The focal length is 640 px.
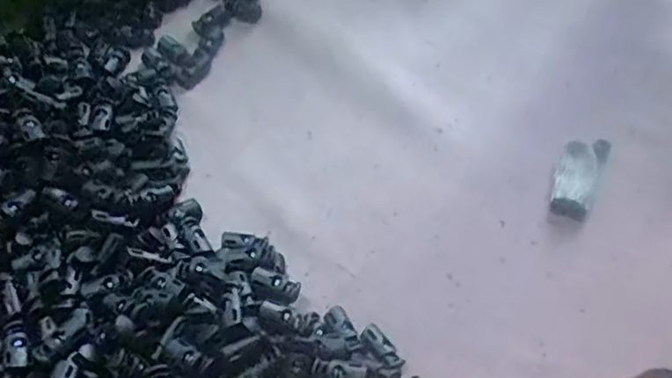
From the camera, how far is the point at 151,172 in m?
0.393

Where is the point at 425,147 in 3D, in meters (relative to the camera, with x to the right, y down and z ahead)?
(0.060, -0.028, 0.432)

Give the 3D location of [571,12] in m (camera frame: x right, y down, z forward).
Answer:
(0.189, -0.142, 0.516)

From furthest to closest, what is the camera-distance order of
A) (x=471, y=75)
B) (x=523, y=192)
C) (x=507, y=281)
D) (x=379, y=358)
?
(x=471, y=75) > (x=523, y=192) > (x=507, y=281) > (x=379, y=358)

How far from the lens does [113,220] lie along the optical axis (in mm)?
365

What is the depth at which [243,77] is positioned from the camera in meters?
0.465

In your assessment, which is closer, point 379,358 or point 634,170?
point 379,358

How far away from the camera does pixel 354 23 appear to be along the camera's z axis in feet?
1.598

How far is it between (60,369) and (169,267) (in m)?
0.077

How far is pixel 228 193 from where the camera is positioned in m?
0.408

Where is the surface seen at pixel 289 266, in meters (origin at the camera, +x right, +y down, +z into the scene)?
(-0.027, 0.046, 0.378)

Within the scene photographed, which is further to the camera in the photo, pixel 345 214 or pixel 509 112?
pixel 509 112

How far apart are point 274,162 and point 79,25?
19.4 centimetres

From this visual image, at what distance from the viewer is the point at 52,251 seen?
0.356 meters

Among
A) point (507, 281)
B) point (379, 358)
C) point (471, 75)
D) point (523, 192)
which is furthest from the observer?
point (471, 75)

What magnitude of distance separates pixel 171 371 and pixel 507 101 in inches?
11.58

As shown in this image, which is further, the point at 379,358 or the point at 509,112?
the point at 509,112

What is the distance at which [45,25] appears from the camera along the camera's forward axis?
0.474m

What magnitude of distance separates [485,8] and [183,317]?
350 millimetres

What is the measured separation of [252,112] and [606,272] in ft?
0.824

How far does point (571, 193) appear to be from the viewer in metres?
0.403

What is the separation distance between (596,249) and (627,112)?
0.370 feet

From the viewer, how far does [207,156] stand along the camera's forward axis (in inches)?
16.68
